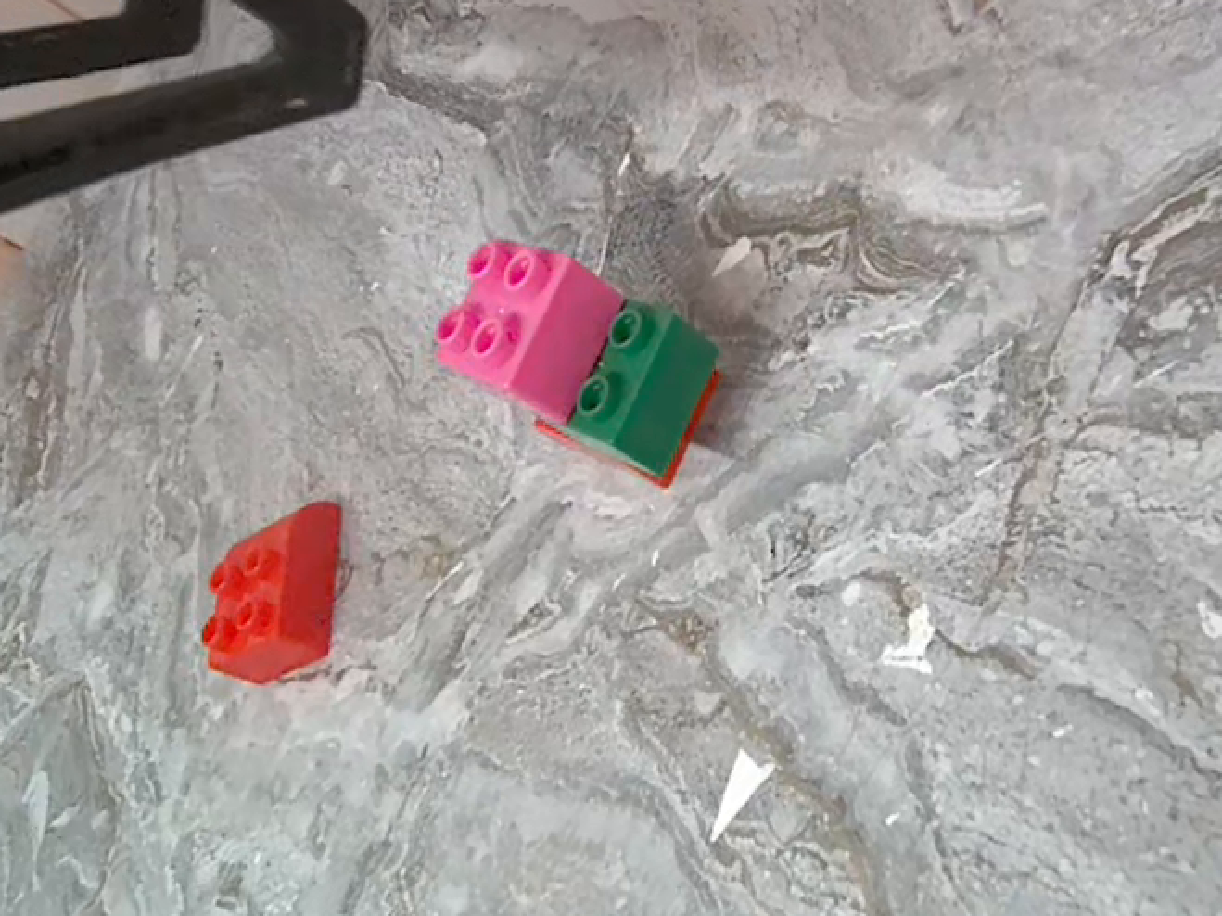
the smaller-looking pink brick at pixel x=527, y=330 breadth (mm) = 35
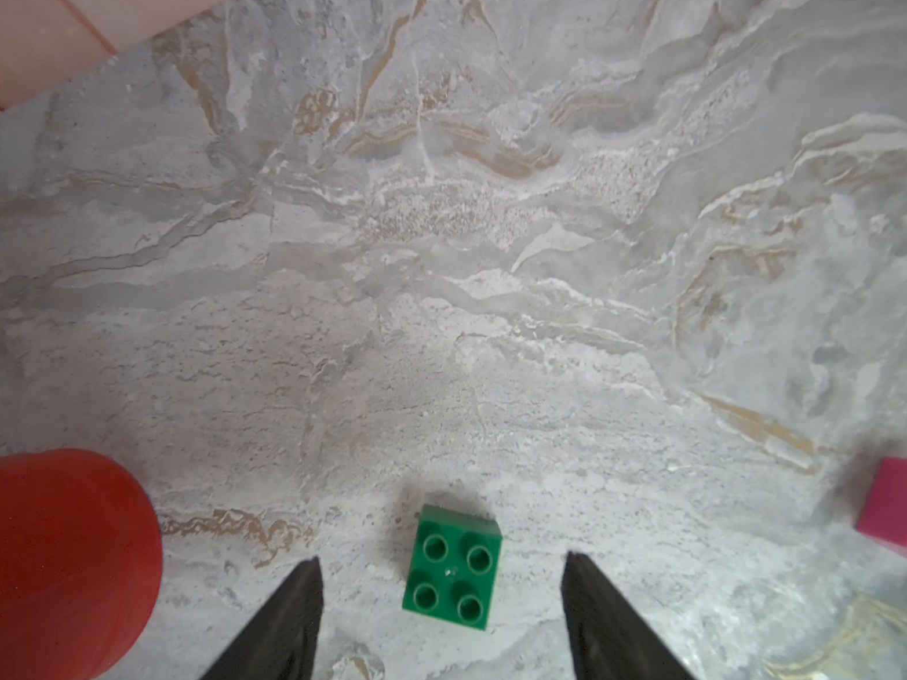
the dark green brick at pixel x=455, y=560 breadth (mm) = 30
